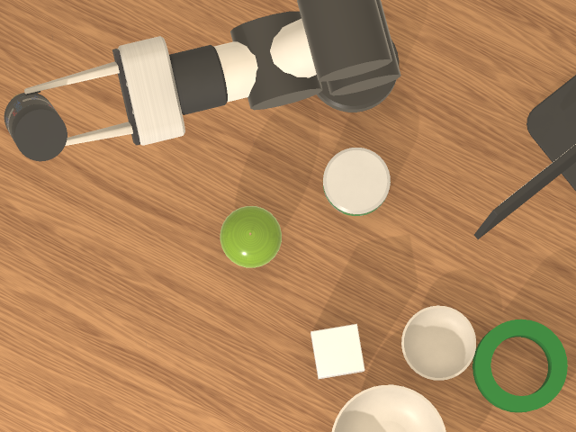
[request] Tell me the distance between the camera and the bowl near (x=438, y=343). (Unit: centimeters)
[reply] The distance from the camera to the bowl near (x=438, y=343) comes out to 338 cm.
[request] What depth would a depth sensor at the camera report for the bottle near (x=35, y=127) (centimeters)?
[reply] The z-distance from the camera to the bottle near (x=35, y=127) is 304 cm.
[request] Compute the depth of the block near (x=337, y=351) in camera coordinates. (Unit: centimeters)
[reply] The camera is separated from the block near (x=337, y=351) by 333 cm.
[request] how about the spot at (x=348, y=110), is it farther than 600 cm from the camera
[reply] No.
[request] Could you estimate how far the spot at (x=477, y=192) is from the camera (centimeters)?
[reply] The range from the camera to the spot at (x=477, y=192) is 340 cm.
